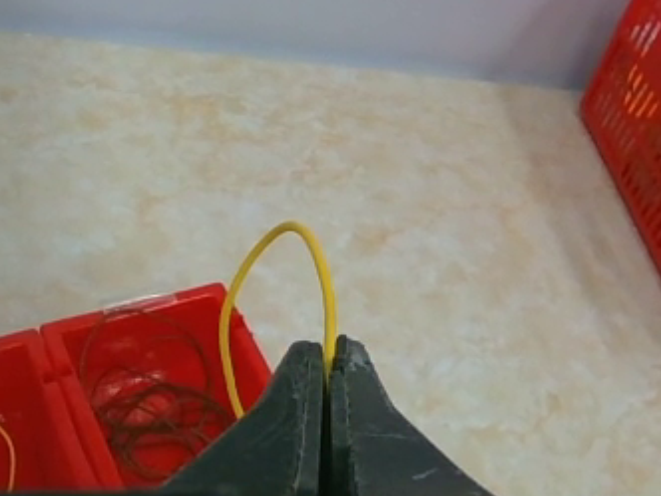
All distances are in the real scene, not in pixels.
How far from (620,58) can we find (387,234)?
368 millimetres

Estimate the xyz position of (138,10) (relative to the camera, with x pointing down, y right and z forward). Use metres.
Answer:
(-0.232, -0.189, 0.763)

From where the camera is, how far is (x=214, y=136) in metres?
0.719

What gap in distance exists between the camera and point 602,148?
89.3 cm

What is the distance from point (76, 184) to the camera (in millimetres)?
632

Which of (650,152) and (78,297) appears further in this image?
(650,152)

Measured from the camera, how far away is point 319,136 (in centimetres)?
76.6

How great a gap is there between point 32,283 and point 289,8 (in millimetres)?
405

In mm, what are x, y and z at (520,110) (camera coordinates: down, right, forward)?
(-160, 222, 913)

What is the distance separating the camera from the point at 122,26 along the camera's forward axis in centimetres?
77.0

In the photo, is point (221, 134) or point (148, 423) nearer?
point (148, 423)

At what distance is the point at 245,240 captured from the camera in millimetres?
649

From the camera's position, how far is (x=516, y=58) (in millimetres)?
937

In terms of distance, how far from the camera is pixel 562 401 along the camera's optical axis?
2.101 ft

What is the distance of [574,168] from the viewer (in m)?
0.870

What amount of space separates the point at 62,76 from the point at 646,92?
58.5 cm

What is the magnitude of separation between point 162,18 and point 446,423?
48.0 centimetres

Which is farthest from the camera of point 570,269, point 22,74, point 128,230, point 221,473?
point 570,269

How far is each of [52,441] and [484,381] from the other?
13.66 inches

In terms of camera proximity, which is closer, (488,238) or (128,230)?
(128,230)

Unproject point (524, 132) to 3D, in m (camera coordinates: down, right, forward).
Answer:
(-0.131, 0.220, 0.884)

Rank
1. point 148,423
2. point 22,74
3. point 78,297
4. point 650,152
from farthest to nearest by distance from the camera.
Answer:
point 650,152, point 22,74, point 78,297, point 148,423

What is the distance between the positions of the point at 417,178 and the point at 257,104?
0.173 metres
